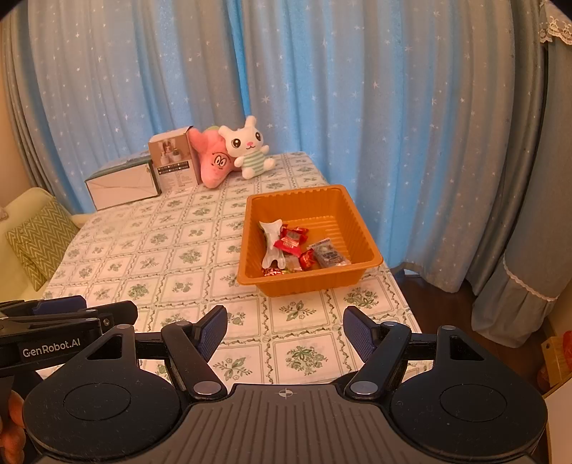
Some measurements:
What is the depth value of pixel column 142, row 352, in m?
0.079 m
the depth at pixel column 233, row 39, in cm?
71.6 cm
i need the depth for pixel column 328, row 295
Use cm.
41.7 cm
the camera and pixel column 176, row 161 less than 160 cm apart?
yes
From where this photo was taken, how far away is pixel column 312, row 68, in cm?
80.6 cm
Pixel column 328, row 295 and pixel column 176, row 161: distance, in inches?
25.2 in
